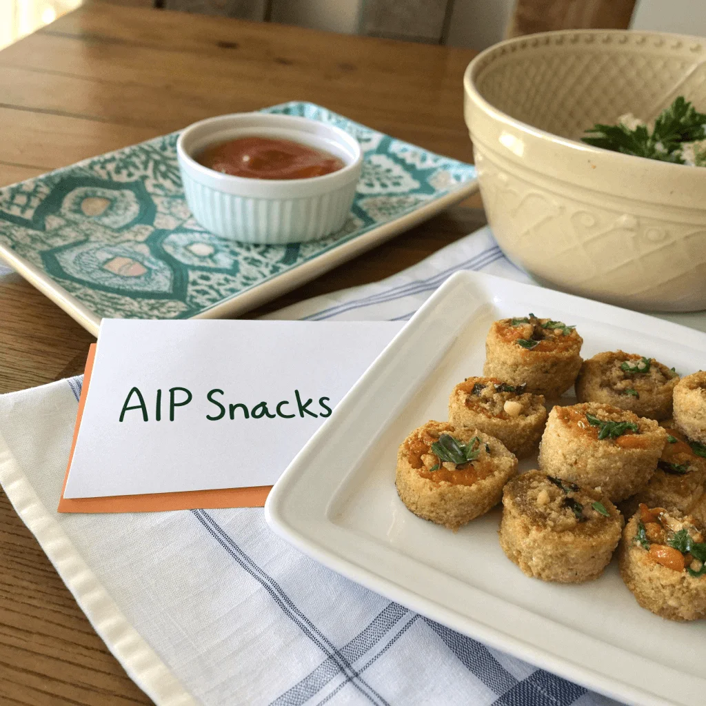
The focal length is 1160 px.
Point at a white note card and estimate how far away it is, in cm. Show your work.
Pixel: (211, 401)
Edges: (76, 446), (400, 327)
Apparent span = √((400 - 76)² + (446 - 327)²) = 345 px
Physical span ≈ 13.3 cm
Distance from the camera = focal length × physical span / apparent span = 1160 × 13.3 / 345 = 44.7 cm
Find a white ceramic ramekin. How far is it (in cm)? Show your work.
Pixel: (268, 196)
Edges: (182, 175), (354, 189)
Apparent span = √((354 - 182)² + (189 - 175)²) = 173 px
Physical span ≈ 8.2 cm
Distance from the camera = focal length × physical span / apparent span = 1160 × 8.2 / 173 = 55.0 cm
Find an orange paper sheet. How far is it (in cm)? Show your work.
Pixel: (152, 498)
Edges: (69, 458), (263, 506)
Apparent span = √((263 - 69)² + (506 - 458)²) = 200 px
Physical span ≈ 7.0 cm
Distance from the camera = focal length × physical span / apparent span = 1160 × 7.0 / 200 = 40.6 cm
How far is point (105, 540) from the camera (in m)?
0.390
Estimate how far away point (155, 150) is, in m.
0.629
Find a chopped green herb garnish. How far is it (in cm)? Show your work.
Pixel: (611, 427)
Edges: (588, 422), (639, 431)
Apparent span = √((639 - 588)² + (431 - 422)²) = 52 px
Physical span ≈ 1.8 cm
Distance from the camera = focal length × physical span / apparent span = 1160 × 1.8 / 52 = 40.2 cm
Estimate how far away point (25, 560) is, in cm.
38.5
